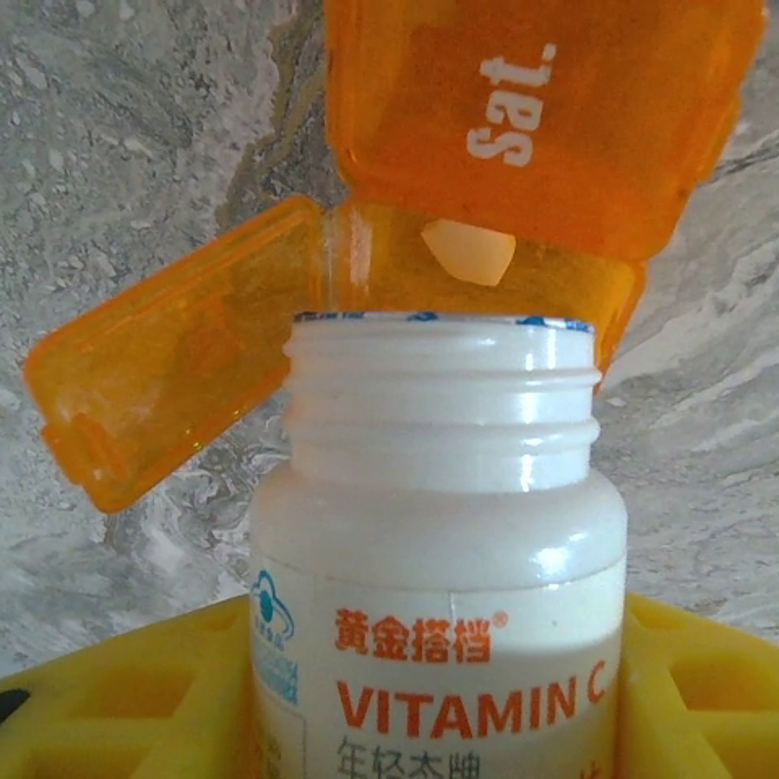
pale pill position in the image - (468, 247)
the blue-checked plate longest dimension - Not in view
